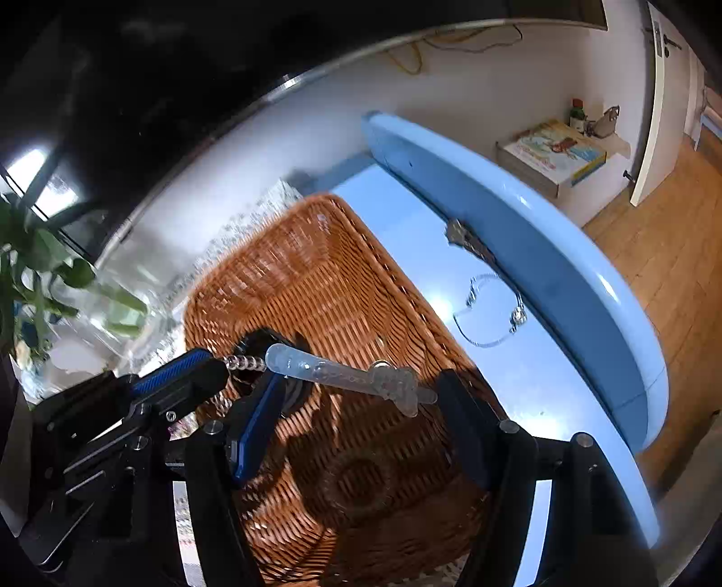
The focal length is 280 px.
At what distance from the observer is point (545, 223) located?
132mm

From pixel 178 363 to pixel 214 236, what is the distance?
32.9 cm

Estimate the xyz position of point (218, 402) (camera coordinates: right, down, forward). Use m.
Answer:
(-0.115, 0.083, 0.194)

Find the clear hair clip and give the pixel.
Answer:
[348,377]

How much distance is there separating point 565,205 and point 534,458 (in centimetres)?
56.3

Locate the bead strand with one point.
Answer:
[246, 362]

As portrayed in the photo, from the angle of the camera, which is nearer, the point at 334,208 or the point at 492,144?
the point at 334,208

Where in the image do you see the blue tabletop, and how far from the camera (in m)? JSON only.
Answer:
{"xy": [519, 375], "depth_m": 0.169}

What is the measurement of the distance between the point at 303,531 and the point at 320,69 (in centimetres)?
38.8

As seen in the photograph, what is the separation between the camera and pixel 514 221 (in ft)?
0.509

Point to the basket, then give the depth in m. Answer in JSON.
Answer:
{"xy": [325, 289], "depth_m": 0.257}

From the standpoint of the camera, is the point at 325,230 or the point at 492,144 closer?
the point at 325,230

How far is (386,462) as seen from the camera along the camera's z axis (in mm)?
158

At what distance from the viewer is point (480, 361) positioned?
0.610 ft

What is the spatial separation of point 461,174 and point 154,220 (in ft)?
1.313

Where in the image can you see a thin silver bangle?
(490, 316)

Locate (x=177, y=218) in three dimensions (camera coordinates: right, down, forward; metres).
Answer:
(-0.269, -0.120, 0.333)

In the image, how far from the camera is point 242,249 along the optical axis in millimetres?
251

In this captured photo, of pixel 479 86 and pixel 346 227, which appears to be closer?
pixel 346 227

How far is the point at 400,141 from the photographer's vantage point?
0.783 ft

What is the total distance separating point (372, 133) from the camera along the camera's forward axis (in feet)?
0.956

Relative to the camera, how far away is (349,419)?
7.43 inches
